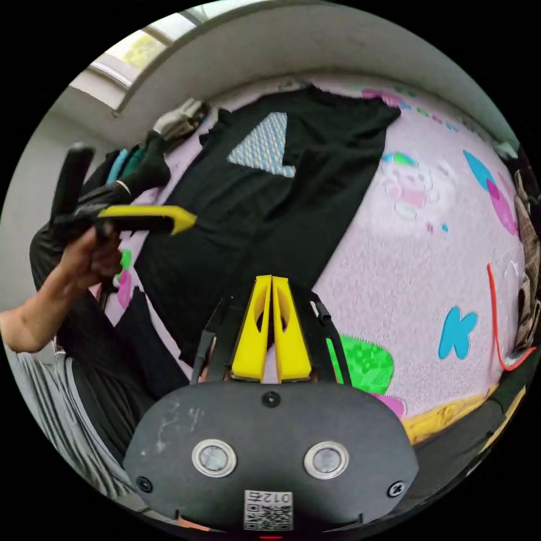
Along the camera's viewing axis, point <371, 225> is 16.7 centimetres out.
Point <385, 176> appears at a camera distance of 16.4 centimetres.
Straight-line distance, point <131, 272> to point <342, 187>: 54.0 centimetres.
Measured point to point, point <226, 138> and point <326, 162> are 26.8 centimetres apart.
